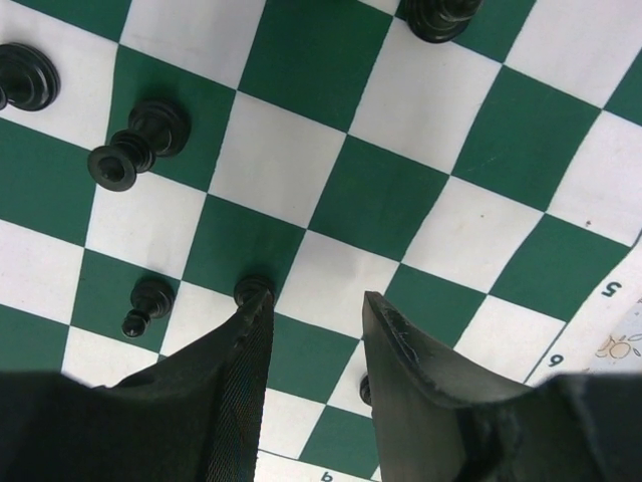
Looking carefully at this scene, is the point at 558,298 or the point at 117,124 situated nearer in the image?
the point at 117,124

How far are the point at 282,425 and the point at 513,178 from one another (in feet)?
0.462

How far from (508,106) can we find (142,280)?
143 millimetres

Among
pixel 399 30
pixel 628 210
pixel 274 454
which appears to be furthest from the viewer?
pixel 274 454

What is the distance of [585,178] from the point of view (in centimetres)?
14.8

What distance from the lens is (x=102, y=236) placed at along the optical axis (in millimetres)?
158

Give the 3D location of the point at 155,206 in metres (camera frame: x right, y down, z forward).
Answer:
(-0.058, -0.012, 0.153)

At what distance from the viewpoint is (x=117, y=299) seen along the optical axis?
0.168 metres

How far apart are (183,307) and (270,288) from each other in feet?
0.119

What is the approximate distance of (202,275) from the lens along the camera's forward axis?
164mm

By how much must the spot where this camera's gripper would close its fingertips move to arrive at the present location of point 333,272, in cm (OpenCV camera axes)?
(0.5, -0.8, 1.4)

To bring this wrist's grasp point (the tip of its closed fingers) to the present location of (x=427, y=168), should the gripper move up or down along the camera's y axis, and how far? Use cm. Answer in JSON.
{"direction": "up", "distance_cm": 4.4}

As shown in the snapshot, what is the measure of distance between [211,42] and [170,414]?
0.383 feet

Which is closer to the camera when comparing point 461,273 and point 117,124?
point 117,124

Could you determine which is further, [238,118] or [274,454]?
[274,454]

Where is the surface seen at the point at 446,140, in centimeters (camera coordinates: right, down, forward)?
(4.1, -3.3, 14.3)

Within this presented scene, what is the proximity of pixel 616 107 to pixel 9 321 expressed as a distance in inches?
9.30

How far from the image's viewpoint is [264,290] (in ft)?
0.483

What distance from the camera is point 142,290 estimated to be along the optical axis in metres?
0.160

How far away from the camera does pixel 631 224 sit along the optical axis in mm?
153

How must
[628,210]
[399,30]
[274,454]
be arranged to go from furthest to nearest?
[274,454], [628,210], [399,30]

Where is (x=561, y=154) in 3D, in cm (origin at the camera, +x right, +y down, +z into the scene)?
(8.0, -2.9, 14.5)

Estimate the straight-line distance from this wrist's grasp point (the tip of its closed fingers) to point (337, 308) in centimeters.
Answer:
2.2

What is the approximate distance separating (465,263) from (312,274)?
0.057 metres

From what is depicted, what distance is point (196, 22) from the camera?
0.426 ft

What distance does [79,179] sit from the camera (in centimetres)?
15.0

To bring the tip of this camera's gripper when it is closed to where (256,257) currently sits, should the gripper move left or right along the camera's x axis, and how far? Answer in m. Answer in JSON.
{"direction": "left", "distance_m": 0.023}
